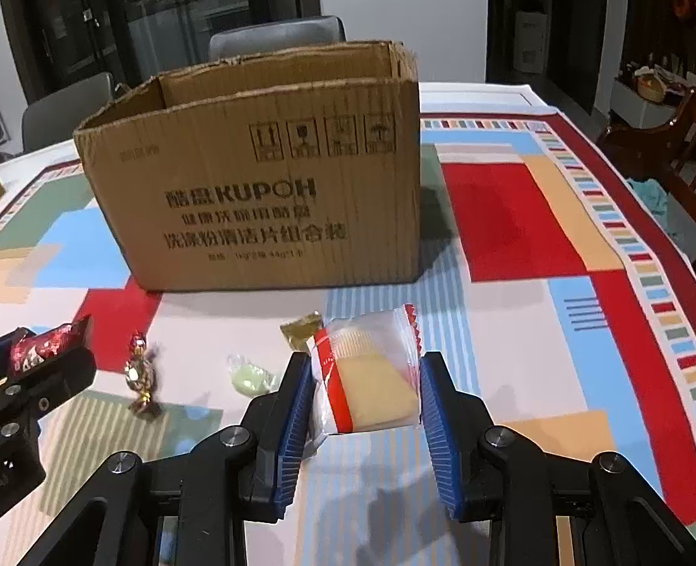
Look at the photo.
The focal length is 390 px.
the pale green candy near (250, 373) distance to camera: 23.7 centimeters
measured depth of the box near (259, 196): 23.2 centimeters
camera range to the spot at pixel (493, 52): 277.3 centimeters
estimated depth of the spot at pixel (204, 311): 29.0 centimeters
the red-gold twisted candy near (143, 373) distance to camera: 23.5 centimeters
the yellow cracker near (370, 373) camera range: 10.9 centimeters
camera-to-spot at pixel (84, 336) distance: 14.2 centimeters
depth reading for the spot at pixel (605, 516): 4.9 centimeters
